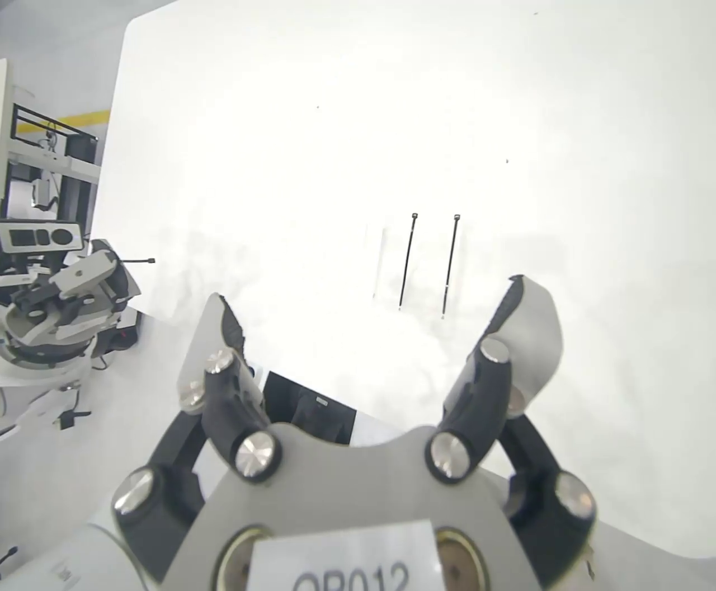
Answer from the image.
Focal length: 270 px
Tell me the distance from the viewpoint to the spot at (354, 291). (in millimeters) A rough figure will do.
295
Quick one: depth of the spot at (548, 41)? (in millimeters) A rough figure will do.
229
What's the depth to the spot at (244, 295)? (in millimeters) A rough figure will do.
367
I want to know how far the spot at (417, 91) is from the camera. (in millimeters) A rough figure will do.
278
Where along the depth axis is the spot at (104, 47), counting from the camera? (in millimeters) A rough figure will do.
1707
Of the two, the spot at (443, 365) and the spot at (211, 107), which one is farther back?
spot at (211, 107)
